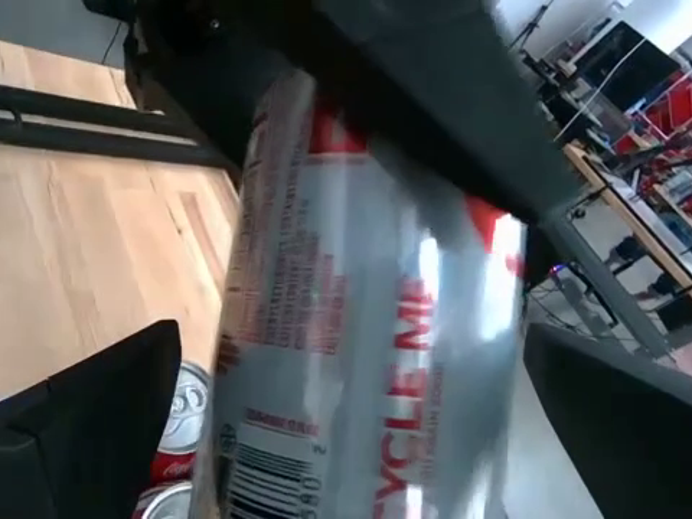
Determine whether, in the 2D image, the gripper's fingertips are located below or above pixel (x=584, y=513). above
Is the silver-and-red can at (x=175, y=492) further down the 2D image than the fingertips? yes
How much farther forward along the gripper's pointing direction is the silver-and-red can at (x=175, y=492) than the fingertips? 0.071 m
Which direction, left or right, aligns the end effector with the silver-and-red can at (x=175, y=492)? left
